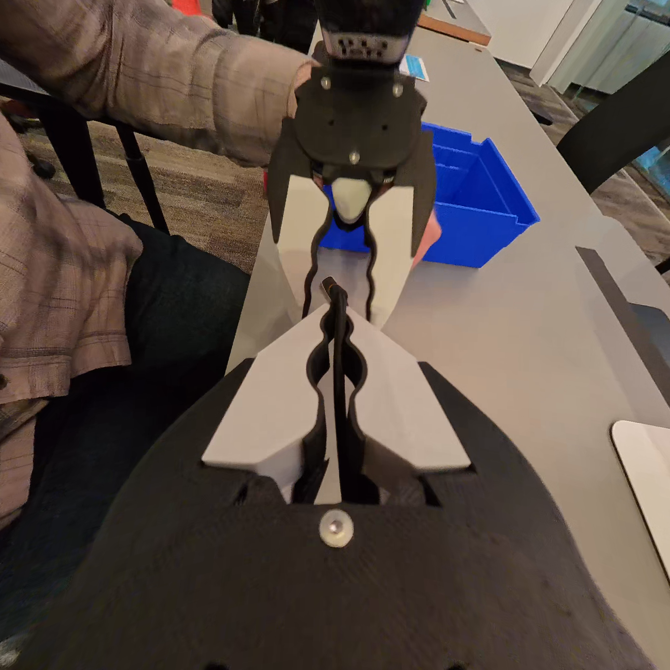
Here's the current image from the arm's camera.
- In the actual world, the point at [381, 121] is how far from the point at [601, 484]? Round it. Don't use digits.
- Sixteen inches.
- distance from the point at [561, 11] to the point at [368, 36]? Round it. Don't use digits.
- Two hundred twenty-six inches.
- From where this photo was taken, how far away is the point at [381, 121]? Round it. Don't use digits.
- Six inches.
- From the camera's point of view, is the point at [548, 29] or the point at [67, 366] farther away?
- The point at [548, 29].
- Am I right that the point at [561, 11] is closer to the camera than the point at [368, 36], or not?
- No.
